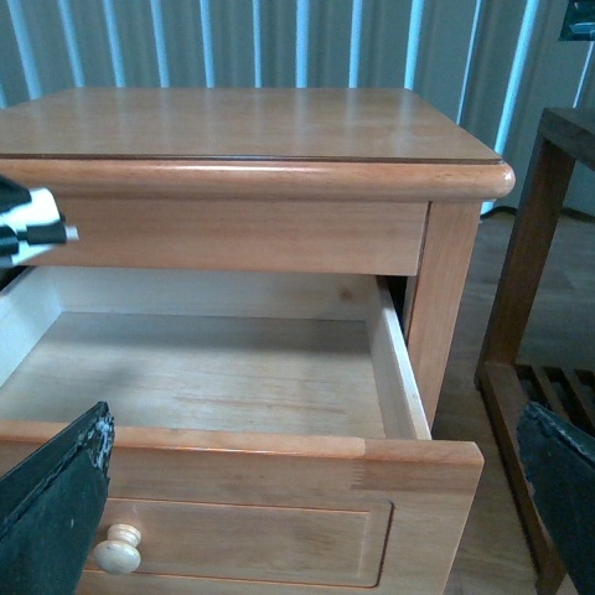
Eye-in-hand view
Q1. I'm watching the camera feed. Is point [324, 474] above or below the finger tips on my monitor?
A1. below

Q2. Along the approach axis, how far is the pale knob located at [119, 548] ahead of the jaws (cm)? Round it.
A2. 8 cm

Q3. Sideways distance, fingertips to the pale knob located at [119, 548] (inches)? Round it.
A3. left by 3 in

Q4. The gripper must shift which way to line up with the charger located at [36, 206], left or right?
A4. left

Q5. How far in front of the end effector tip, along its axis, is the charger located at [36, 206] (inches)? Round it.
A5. 6 in

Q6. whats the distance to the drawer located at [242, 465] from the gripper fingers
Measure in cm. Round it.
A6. 16 cm

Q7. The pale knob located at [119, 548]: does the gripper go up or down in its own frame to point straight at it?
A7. down

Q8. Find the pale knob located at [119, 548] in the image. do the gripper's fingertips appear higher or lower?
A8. higher

